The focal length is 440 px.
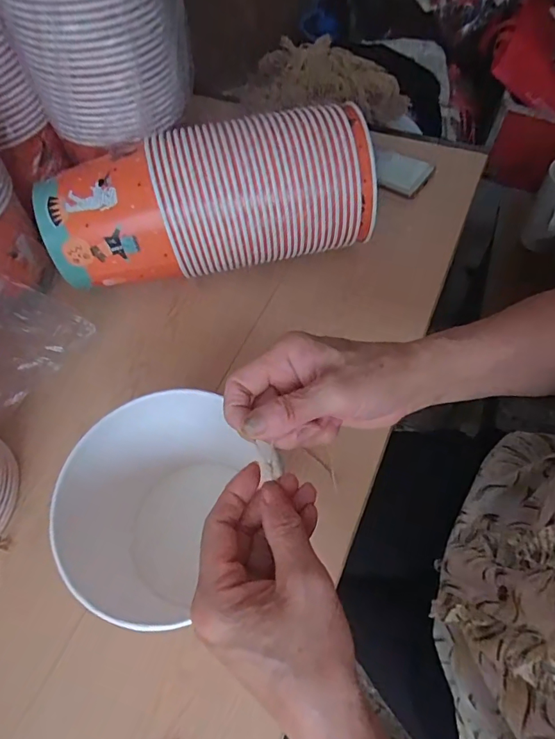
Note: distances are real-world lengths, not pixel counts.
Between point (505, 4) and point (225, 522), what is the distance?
153.2 centimetres

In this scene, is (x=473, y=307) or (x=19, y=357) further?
(x=473, y=307)

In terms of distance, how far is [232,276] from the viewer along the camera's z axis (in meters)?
0.554

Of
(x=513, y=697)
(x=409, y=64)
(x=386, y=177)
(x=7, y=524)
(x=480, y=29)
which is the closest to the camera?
(x=513, y=697)

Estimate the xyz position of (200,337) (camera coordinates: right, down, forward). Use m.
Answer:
(-0.095, -0.040, 0.549)

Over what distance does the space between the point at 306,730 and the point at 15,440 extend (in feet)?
1.316

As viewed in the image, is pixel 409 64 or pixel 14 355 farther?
pixel 409 64

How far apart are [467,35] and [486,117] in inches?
12.75

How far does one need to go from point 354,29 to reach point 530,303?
124.5cm

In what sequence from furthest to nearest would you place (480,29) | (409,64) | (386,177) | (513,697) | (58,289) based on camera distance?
(480,29), (409,64), (386,177), (58,289), (513,697)

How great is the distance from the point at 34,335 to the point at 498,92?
1.194 metres

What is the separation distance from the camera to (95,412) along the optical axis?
0.495m

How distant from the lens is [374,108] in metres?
0.756

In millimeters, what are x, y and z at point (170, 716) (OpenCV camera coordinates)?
(-115, 373, 478)

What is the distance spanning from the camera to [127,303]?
523 mm

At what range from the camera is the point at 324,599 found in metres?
0.227

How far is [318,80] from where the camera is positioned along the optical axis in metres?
0.722

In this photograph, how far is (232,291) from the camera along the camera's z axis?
55.5 centimetres

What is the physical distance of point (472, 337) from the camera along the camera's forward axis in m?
0.315

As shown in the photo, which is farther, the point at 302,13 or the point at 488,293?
the point at 302,13

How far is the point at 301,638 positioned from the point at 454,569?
225mm

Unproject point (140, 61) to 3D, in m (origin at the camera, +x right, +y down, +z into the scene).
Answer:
(-0.142, -0.320, 0.461)

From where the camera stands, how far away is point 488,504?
1.371 ft
